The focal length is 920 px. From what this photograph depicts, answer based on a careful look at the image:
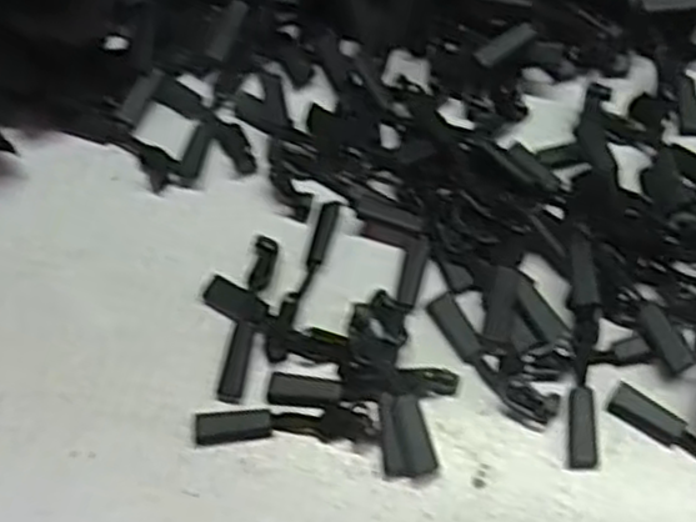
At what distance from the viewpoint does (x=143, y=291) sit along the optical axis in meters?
0.311

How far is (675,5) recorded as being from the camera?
12.50 inches

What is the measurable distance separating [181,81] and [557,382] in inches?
6.92

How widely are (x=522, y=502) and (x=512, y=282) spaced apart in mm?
67

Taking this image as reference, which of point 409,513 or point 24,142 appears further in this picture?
point 24,142

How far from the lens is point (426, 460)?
0.269 metres

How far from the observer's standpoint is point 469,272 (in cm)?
29.7

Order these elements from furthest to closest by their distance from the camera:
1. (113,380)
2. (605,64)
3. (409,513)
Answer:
(605,64), (113,380), (409,513)

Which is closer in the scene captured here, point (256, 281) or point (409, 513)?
point (409, 513)

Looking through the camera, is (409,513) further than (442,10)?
No

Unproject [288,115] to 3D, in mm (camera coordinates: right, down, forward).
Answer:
(-21, -52, 333)

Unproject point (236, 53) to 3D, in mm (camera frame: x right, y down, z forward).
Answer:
(-40, -76, 341)

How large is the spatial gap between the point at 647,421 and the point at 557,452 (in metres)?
0.029

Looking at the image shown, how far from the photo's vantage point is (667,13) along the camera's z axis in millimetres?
322

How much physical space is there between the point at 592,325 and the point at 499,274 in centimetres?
3.4

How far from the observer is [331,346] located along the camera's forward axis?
287 millimetres

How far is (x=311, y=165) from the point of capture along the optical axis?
1.062 ft

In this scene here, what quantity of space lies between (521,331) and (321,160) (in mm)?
95

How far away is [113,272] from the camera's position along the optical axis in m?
0.316

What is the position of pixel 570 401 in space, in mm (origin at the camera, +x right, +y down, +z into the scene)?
(68, 43, 275)

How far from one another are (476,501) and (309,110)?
0.495 ft

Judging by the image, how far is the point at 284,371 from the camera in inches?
11.40

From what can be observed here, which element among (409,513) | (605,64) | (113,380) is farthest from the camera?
(605,64)
